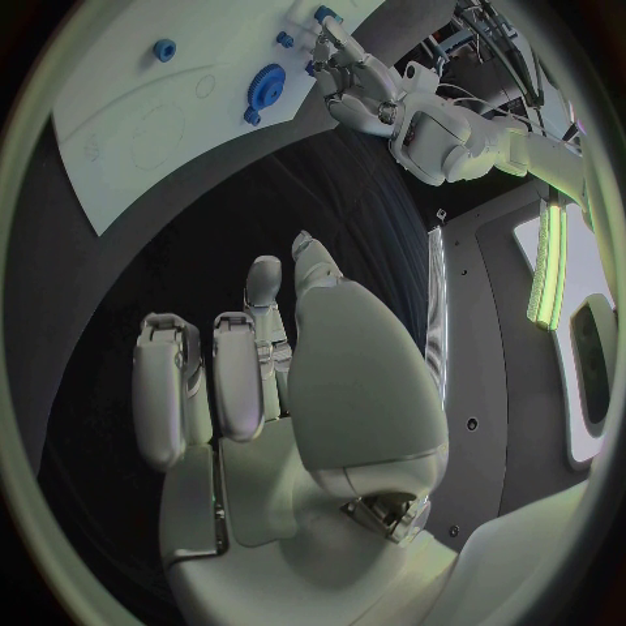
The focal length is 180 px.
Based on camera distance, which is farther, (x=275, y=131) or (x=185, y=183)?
(x=275, y=131)

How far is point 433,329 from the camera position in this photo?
1.443 meters

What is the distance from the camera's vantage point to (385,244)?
3.777 feet

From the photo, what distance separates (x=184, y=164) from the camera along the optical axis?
17.4 cm

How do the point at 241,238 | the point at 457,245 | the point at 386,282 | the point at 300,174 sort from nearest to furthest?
the point at 241,238
the point at 300,174
the point at 386,282
the point at 457,245

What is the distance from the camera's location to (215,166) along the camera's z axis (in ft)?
0.800

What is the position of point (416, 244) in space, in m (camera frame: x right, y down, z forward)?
(1.243, -0.622, 1.741)

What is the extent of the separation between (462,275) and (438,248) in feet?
2.168

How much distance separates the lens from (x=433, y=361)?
1.267 m

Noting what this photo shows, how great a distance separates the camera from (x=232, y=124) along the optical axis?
185 mm

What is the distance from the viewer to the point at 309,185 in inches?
29.81

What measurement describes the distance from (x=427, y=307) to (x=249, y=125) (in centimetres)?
188.4

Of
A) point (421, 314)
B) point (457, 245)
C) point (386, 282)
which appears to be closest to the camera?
point (386, 282)

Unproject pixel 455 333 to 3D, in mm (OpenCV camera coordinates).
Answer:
(1388, 159, 1308)

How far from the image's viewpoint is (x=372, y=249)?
1.006 m

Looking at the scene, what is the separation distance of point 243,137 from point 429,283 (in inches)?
86.04

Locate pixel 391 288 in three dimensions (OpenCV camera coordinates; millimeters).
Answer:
(543, -121, 1064)

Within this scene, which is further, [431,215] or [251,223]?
[431,215]

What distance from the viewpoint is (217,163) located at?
24.0cm

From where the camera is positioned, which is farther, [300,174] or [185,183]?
[300,174]

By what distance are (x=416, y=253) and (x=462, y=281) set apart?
0.647 meters

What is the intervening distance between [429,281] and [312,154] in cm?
177.8

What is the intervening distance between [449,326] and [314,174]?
1.621m
